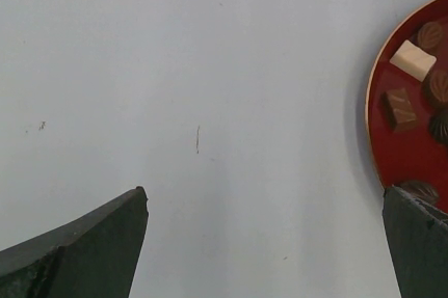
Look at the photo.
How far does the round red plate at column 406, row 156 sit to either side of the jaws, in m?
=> 0.119 meters to the right
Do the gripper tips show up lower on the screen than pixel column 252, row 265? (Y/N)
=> N
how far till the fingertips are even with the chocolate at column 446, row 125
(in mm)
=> 150 millimeters
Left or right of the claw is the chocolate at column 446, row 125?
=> right
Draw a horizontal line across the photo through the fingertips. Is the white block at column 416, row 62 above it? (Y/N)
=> Y
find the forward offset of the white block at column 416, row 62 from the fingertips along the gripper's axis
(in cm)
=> 20.8 centimeters
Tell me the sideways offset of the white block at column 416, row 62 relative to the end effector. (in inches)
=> 5.3 inches to the right
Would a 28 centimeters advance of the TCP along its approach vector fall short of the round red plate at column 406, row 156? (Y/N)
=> N
